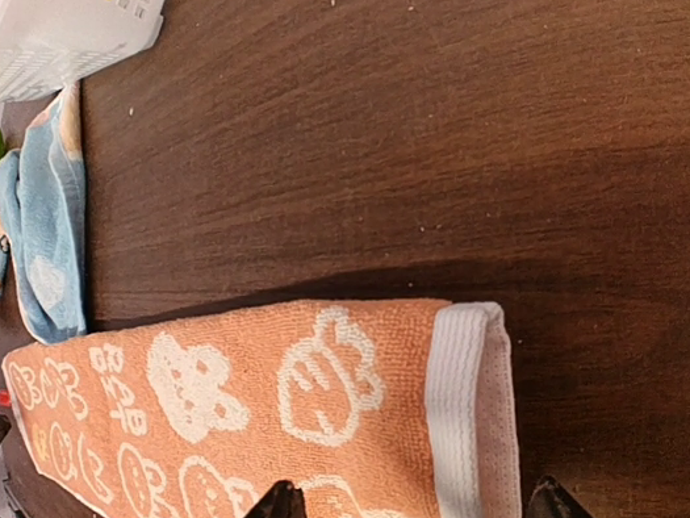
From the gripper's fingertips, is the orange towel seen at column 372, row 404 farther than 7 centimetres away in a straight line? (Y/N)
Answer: N
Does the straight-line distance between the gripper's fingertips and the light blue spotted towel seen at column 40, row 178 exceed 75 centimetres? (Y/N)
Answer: N
